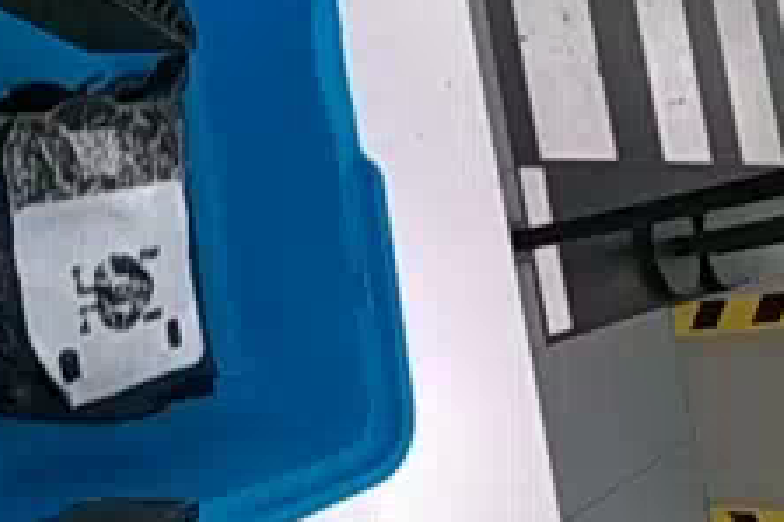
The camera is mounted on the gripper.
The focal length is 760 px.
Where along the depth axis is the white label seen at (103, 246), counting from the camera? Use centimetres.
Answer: 22.2 cm
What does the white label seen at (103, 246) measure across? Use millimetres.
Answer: 53 mm
